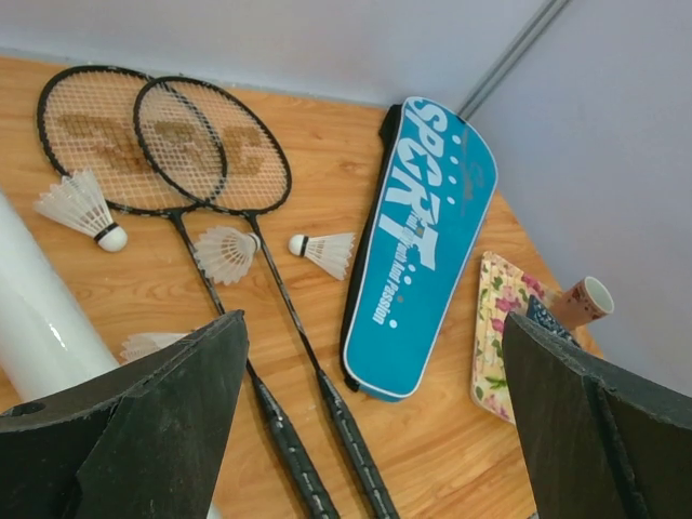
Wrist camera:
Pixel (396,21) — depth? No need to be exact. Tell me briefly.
77 centimeters, roughly.

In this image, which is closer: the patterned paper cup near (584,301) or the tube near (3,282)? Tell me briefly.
I'd say the tube.

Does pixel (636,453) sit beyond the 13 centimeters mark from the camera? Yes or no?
no

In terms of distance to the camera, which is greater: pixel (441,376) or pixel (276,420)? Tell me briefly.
Probably pixel (441,376).

